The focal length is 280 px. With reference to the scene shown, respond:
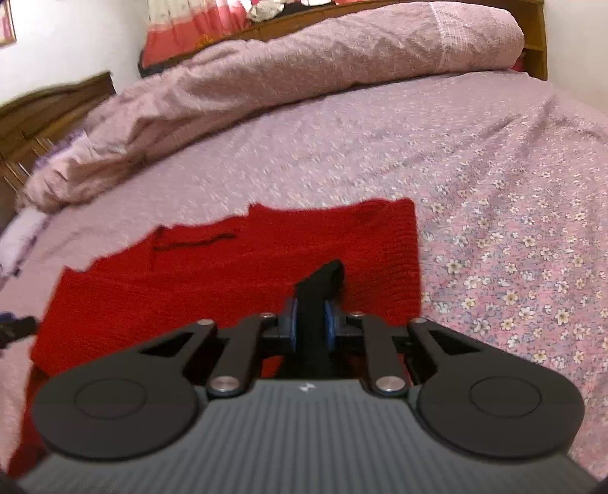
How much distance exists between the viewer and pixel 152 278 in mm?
251

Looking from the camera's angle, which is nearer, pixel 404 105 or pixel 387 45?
pixel 404 105

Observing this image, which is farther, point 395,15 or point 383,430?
point 395,15

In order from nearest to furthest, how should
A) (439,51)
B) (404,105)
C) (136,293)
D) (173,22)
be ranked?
(136,293), (404,105), (439,51), (173,22)

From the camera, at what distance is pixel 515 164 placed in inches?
9.08

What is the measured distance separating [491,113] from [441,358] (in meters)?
0.424

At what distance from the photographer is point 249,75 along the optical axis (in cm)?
53.2

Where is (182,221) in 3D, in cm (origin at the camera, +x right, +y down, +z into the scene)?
(-16.6, -1.6, 35.1)

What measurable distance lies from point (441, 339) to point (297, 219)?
0.630 ft

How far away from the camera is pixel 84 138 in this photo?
3.672 feet

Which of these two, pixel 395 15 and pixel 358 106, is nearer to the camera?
pixel 358 106

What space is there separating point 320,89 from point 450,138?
351mm

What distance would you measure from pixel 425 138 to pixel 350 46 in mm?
331

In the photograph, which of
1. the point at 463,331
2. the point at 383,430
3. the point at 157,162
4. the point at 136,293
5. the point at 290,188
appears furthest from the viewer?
the point at 157,162

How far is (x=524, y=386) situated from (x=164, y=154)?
2.417 ft

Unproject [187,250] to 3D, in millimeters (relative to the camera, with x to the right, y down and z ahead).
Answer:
(-130, 18, 287)

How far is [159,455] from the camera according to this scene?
0.033 meters

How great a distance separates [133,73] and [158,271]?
260.4 cm

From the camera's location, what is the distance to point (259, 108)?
0.600 m

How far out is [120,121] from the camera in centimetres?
61.9

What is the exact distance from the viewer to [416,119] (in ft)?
1.239

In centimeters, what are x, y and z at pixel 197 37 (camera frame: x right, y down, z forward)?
(-98.4, -174.7, 193.2)

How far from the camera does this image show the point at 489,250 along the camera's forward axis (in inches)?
7.07
